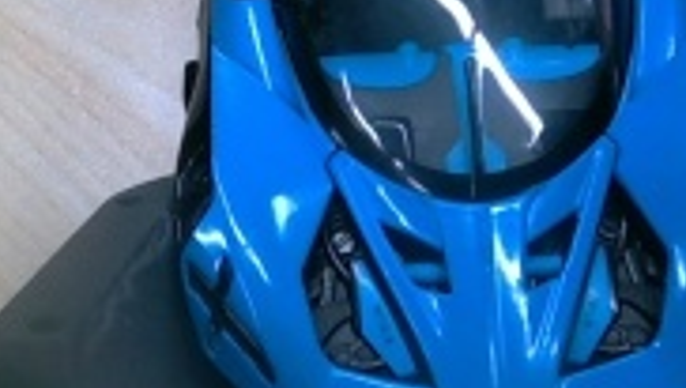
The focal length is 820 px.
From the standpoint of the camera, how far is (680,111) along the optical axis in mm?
79

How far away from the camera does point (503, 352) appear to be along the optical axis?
81 mm

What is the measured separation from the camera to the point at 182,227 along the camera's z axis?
8.0 centimetres

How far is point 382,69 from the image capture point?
0.270ft

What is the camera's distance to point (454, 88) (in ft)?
0.265

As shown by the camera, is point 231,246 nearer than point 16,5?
Yes

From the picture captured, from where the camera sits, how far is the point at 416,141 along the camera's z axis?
3.13 inches

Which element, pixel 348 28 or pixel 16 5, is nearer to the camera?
pixel 348 28

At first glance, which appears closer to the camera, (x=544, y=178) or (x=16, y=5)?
(x=544, y=178)

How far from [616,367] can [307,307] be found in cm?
3.4

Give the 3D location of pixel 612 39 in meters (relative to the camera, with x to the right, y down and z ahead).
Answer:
(0.028, -0.016, 0.082)

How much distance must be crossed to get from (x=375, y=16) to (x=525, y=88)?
17mm

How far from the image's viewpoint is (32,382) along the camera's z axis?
6.4 cm

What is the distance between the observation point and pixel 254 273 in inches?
3.01

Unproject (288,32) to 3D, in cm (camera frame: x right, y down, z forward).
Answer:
(-0.5, -1.7, 8.5)
